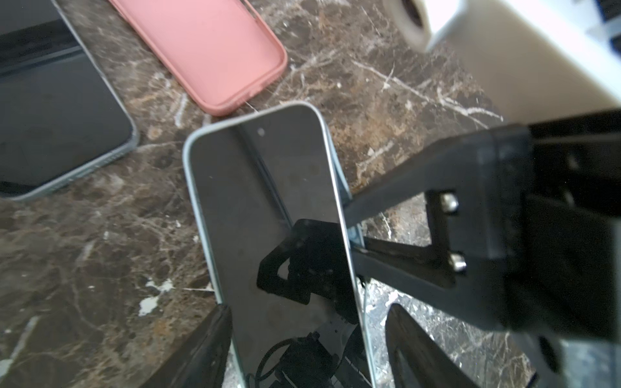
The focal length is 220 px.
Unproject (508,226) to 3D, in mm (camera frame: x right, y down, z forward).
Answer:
(64, 10, 69)

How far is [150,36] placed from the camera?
144mm

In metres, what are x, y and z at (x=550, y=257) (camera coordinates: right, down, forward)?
(0.068, 0.017, 0.061)

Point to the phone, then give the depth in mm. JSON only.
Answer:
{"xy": [268, 201], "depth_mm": 103}

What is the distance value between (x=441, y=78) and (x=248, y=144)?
210 millimetres

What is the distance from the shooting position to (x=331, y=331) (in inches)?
4.12

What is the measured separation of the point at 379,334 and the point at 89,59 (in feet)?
0.809

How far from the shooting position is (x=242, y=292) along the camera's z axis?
0.110 m

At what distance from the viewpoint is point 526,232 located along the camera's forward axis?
0.068 m

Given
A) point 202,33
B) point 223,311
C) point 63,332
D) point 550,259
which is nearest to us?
point 550,259

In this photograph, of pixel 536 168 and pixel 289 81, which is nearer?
pixel 536 168

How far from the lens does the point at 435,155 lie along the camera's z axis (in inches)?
2.99

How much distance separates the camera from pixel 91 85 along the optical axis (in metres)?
0.125

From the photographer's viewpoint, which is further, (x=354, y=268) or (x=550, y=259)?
(x=354, y=268)

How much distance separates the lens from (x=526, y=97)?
7.6 cm

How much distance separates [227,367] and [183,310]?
41mm

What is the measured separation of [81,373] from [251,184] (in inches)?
5.00

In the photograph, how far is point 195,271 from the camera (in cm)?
13.1
